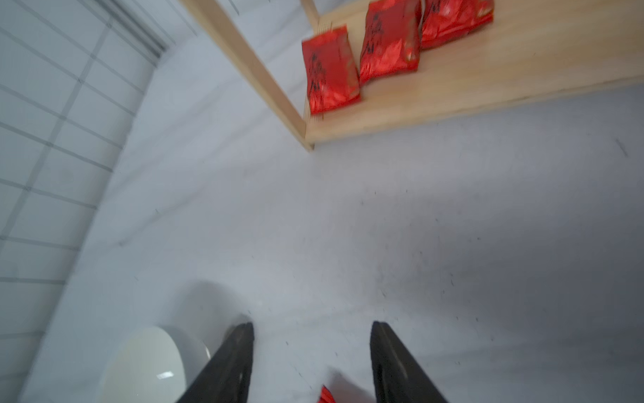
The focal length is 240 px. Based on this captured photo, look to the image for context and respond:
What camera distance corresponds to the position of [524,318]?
162mm

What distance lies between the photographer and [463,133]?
0.712 feet

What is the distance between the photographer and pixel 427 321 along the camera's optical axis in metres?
0.182

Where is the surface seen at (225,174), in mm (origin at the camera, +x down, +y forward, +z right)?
(-36, 327, -136)

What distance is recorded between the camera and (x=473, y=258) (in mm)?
184

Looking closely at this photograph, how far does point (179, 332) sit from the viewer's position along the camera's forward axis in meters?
0.207

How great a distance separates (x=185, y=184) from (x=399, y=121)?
31.7cm

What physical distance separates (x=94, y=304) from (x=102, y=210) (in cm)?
17.4

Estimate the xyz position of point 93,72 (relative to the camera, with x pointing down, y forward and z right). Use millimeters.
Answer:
(-256, 476, -484)

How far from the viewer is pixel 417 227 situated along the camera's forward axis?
206mm

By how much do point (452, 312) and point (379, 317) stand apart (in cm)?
5.4

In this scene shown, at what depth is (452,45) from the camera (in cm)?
22.7

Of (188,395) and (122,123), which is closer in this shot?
(188,395)

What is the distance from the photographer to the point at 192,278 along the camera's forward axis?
11.47 inches

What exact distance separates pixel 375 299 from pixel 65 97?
65.1 cm

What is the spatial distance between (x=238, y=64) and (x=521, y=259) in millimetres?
244

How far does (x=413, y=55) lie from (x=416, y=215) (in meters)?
0.135

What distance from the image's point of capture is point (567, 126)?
188mm

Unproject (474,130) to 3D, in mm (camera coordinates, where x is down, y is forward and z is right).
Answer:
(-59, 214, 134)

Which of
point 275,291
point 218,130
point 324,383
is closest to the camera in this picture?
point 324,383

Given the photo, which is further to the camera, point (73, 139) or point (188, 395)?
point (73, 139)

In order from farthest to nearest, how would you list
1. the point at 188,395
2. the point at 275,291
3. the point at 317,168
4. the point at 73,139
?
1. the point at 73,139
2. the point at 317,168
3. the point at 275,291
4. the point at 188,395

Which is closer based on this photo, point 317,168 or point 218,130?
point 317,168
